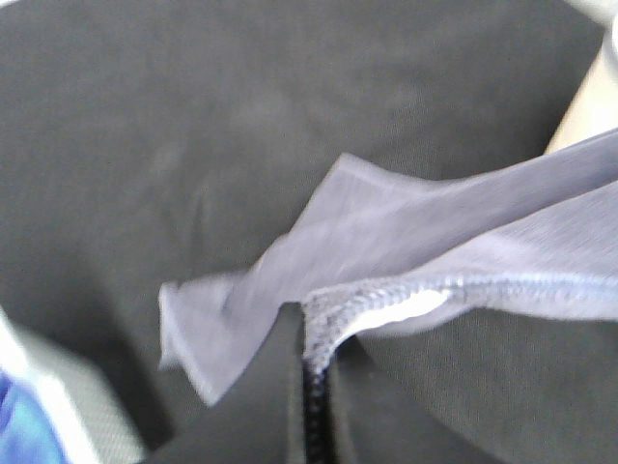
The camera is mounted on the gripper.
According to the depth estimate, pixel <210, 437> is 0.064 m from the camera.
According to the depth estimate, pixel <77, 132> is 0.514 m from the camera.
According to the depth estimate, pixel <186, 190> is 0.477 m from the camera.
